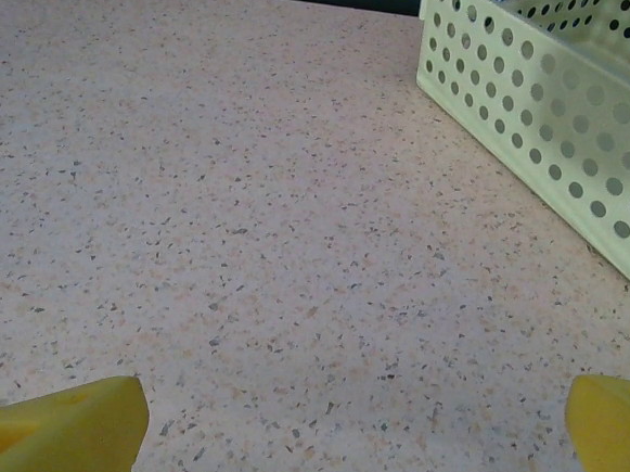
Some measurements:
How far left or right should I steer the arm to line up with the basket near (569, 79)? [cm] Digits only. Count right as positive.
10.2
How far must you still advance to be level with the basket? [cm] Digits only.
14.3
